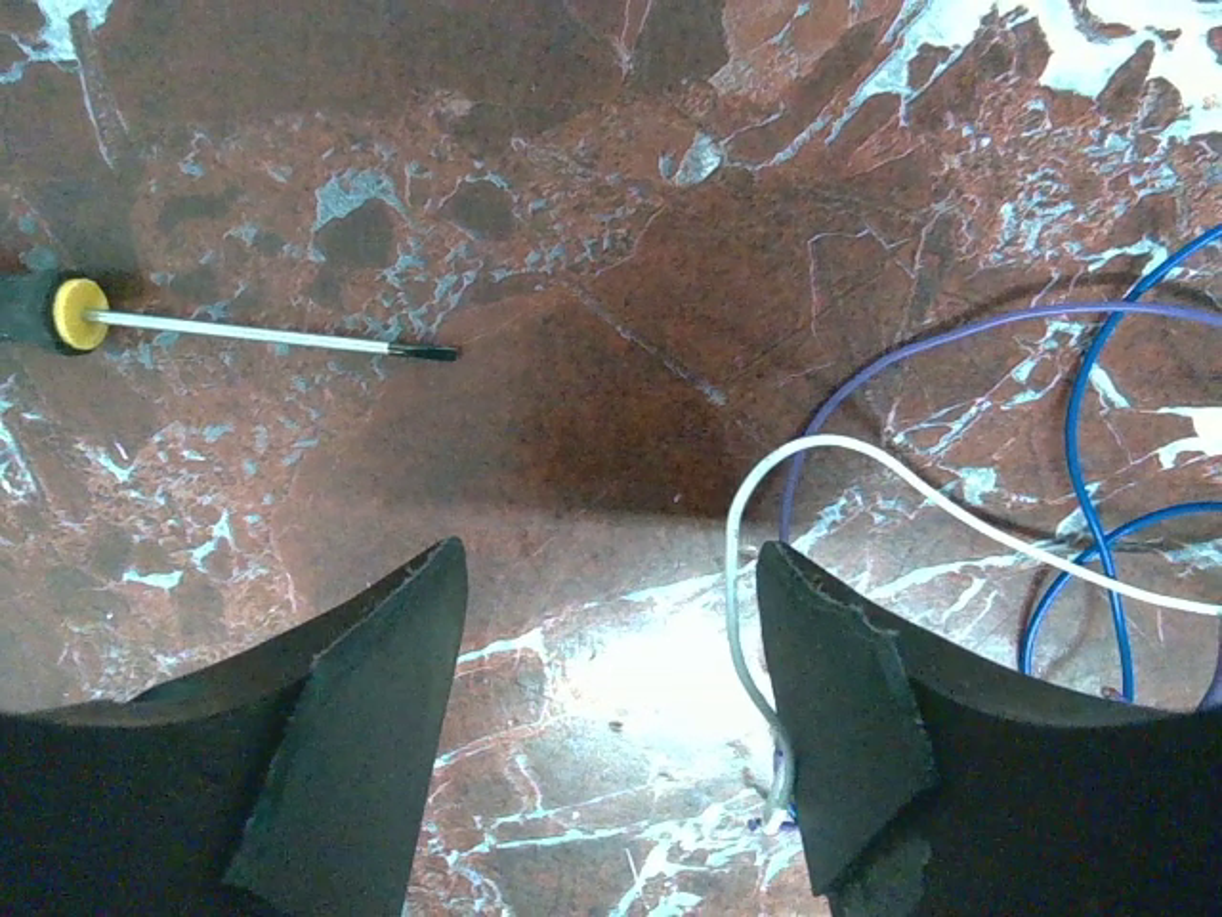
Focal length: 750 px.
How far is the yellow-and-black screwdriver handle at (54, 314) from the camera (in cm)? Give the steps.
Physical span ≈ 1.5 cm
Endpoints: (54, 272), (54, 350)
Span in pixels = 350 − 272 = 78 px
Depth = focal length × physical span / span in pixels = 750 × 1.5 / 78 = 14.4 cm
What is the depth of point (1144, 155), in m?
0.138
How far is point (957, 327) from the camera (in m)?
0.148
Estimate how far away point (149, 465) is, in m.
0.170
